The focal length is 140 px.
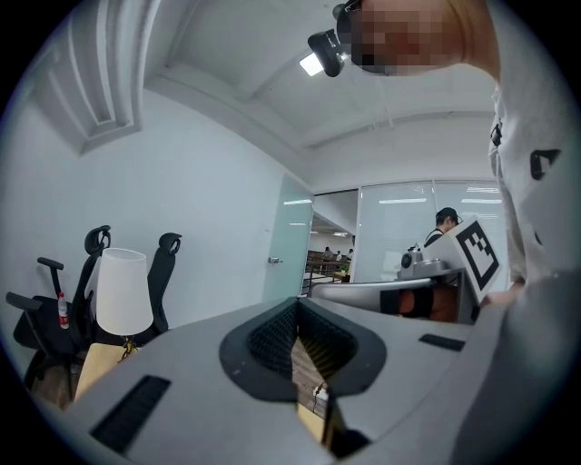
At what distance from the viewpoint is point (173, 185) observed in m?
1.03

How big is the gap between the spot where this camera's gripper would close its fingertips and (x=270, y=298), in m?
2.07

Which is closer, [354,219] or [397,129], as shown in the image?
[397,129]

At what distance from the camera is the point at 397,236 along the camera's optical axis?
1.58 metres

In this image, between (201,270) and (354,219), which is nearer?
(201,270)

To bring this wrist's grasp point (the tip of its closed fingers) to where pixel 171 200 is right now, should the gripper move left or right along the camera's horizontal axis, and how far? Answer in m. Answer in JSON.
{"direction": "left", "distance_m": 1.156}

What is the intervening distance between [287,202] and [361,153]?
5.217ft

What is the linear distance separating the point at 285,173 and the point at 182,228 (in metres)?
1.64

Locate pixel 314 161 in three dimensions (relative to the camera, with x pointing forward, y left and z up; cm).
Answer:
(271.7, -46.2, 151.6)

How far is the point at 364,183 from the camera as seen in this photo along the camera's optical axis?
197.7 centimetres

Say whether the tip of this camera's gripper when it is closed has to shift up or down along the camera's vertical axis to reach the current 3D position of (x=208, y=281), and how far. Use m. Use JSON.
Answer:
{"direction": "down", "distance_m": 0.480}

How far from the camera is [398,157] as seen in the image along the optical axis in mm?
1669

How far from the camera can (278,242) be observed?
2024 millimetres

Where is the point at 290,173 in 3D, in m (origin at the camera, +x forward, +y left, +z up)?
(2.173, 0.033, 0.984)

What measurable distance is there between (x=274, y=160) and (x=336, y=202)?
2.05 meters

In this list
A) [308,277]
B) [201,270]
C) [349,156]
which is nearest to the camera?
[201,270]

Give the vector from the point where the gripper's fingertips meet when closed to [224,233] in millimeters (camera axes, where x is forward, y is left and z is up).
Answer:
(1335, 775, 32)

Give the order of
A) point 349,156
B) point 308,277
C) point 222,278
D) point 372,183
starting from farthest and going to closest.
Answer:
1. point 308,277
2. point 349,156
3. point 372,183
4. point 222,278

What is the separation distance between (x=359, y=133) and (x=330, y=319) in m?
3.06

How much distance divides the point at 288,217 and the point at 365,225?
46.48 inches

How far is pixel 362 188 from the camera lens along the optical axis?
2.00 m

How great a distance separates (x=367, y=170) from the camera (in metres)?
1.99

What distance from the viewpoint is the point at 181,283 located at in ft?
3.58

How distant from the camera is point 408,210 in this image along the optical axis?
1.53 meters

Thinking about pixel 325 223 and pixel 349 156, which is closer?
pixel 349 156

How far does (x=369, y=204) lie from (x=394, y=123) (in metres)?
1.62

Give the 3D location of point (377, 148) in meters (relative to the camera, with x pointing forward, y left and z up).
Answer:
(1.912, -1.440, 1.431)
